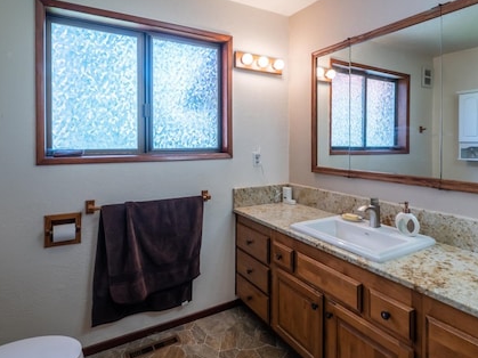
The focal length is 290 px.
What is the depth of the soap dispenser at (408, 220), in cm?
158.1
